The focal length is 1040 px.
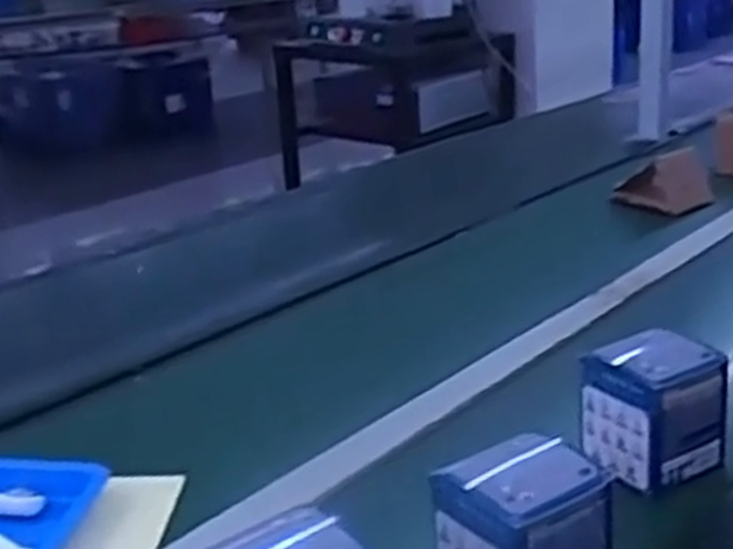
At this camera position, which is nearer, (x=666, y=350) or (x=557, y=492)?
(x=557, y=492)

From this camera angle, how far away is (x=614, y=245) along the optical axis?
4.362ft

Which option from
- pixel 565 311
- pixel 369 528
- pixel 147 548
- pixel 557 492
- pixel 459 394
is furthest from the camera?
pixel 565 311

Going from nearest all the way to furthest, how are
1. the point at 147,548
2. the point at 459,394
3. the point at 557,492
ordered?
1. the point at 557,492
2. the point at 147,548
3. the point at 459,394

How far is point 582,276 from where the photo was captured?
4.033 ft

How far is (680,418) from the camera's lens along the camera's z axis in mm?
755

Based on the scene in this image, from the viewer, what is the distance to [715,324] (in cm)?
154.2

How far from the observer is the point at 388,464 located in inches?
33.98

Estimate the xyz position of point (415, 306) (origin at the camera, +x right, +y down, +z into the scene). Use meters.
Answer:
(0.055, 0.035, 1.145)

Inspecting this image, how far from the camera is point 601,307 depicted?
1.16 metres

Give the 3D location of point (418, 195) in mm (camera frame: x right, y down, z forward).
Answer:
(134, -201, 2649)

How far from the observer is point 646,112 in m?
1.80

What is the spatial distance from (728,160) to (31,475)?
122.5 cm

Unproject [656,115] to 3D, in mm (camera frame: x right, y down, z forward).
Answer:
(511, -281, 1793)

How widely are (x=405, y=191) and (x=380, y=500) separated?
1834 mm

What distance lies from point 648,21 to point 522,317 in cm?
79.9

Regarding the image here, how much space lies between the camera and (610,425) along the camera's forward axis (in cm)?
78.0

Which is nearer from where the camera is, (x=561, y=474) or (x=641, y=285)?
(x=561, y=474)

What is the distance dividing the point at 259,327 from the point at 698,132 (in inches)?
41.82

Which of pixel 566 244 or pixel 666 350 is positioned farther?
pixel 566 244

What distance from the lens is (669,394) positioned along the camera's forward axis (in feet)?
2.44

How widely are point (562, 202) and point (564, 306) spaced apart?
33.4 centimetres

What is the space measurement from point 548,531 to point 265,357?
0.54 m
